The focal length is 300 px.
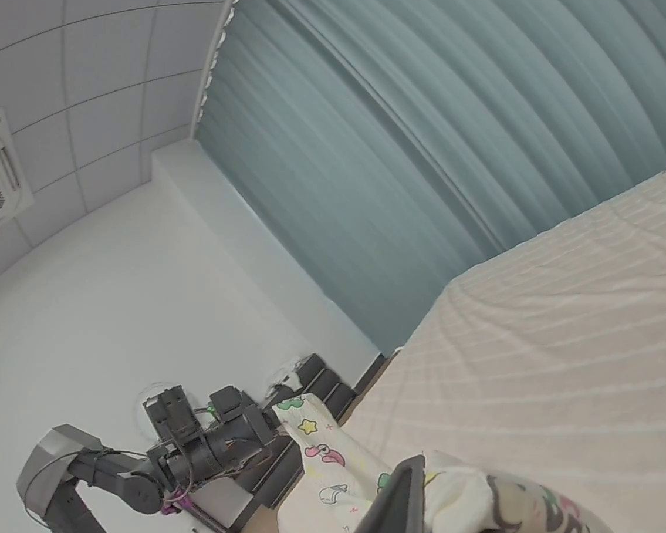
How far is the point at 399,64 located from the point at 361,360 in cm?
232.4

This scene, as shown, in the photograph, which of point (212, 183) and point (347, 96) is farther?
point (212, 183)

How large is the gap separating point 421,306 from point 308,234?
109.1cm

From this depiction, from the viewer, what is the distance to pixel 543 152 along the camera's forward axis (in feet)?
3.78

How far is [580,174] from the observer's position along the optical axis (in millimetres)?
1069

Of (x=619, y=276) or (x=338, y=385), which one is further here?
(x=338, y=385)

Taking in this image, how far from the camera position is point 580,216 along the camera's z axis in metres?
0.95

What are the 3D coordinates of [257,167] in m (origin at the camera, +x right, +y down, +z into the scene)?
(-0.649, -0.824, 2.581)

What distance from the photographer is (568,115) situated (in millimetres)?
1002

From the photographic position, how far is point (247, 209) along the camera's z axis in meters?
2.94

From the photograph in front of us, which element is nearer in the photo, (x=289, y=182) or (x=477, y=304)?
(x=477, y=304)

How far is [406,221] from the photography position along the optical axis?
6.078 feet

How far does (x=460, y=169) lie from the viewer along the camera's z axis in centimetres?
147.6

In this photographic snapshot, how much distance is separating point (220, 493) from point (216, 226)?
219.6 cm

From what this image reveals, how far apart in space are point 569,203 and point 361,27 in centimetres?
143.1

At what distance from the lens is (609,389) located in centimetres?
32.3

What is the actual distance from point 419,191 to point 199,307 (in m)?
2.07

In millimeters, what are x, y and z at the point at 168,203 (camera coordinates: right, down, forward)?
(-1632, -627, 2944)

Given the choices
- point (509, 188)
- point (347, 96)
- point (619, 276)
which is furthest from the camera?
point (347, 96)

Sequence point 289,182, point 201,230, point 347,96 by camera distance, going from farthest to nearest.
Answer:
point 201,230 → point 289,182 → point 347,96

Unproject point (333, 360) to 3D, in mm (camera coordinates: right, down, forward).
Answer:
(-15, 823, 2650)

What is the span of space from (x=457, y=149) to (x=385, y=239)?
2.605 feet

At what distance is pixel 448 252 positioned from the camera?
1744mm
